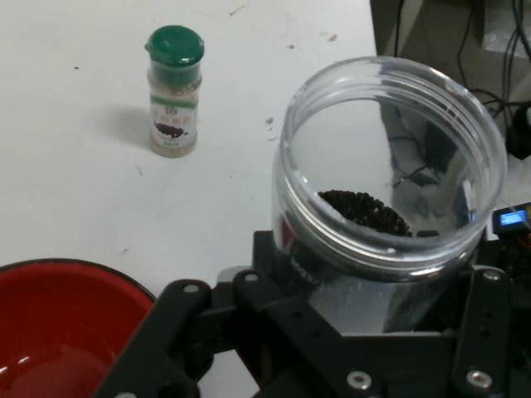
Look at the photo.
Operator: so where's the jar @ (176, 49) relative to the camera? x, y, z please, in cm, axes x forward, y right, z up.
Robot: 32.6, -5.8, 9.7
